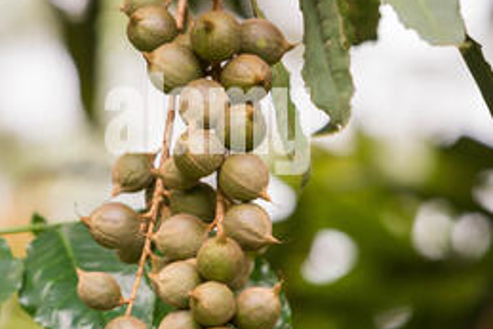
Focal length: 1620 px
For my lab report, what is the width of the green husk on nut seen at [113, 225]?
2.7 cm
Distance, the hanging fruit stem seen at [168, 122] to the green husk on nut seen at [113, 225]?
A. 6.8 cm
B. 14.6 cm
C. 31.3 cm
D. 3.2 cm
A
